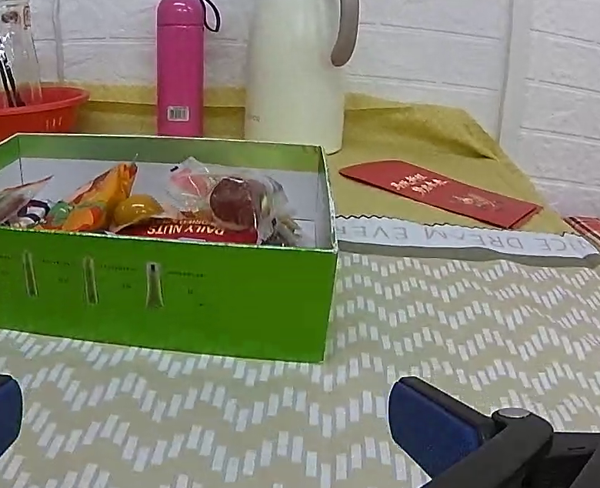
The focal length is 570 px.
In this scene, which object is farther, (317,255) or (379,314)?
(379,314)

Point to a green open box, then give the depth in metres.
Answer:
(115, 292), 0.295 metres

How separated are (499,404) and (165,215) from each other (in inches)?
8.52

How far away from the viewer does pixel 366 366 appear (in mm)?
314

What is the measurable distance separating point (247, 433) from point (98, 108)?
2.172 feet

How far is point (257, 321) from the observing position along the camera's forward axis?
30.2cm

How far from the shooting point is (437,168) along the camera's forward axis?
0.701 metres

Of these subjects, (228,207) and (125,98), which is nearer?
(228,207)

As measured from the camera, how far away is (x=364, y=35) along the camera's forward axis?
770 millimetres

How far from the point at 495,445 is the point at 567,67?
0.845 m

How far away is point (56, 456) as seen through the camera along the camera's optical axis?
22.8cm

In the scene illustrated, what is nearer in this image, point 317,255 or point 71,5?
point 317,255

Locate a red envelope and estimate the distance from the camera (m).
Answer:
(438,193), 0.600 m

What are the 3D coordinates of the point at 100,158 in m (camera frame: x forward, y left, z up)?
(0.474, 0.172, 0.075)

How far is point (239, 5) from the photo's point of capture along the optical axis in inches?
29.54

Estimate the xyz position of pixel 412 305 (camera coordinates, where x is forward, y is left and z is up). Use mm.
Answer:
(382, -76, -41)

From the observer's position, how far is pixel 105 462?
22.9cm

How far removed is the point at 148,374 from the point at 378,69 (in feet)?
2.041

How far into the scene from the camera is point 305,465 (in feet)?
0.796
